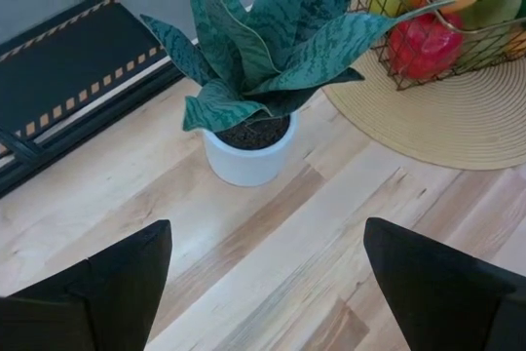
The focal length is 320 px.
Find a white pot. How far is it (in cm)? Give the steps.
Pixel: (246, 167)
Edge pixels: (208, 162), (290, 146)
Span in pixels = sqrt((290 - 208)^2 + (162 - 146)^2) = 84 px
Physical span ≈ 9.0 cm
Distance from the camera = focal length * physical span / span in pixels = 320 * 9.0 / 84 = 34.3 cm
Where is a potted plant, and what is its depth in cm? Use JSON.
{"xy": [281, 49], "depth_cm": 24.0}
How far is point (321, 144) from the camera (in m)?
0.382
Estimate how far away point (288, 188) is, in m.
0.358
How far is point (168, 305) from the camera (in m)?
0.306
